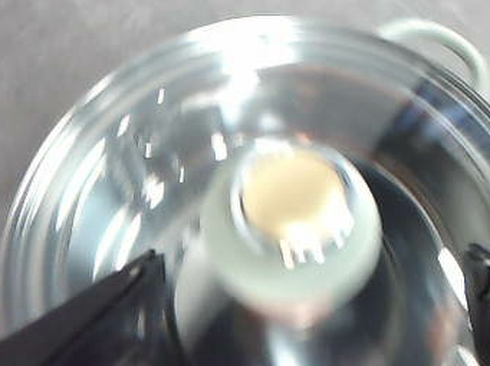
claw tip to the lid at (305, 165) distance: 11cm
